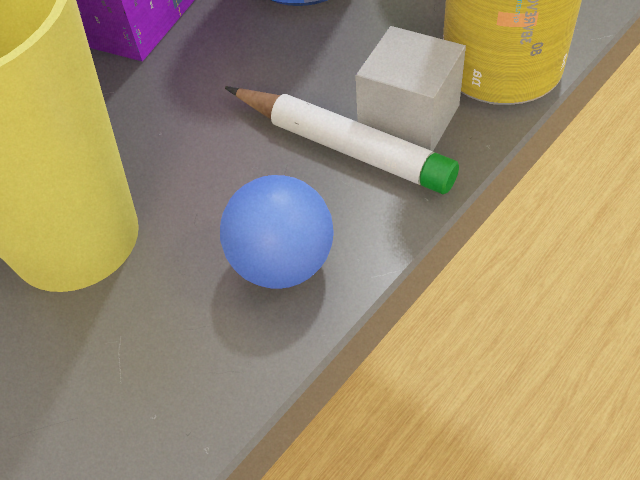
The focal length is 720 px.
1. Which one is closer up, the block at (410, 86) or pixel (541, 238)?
The block at (410, 86)
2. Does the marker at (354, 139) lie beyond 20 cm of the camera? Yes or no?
Yes
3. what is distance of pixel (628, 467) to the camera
About 84.9 cm
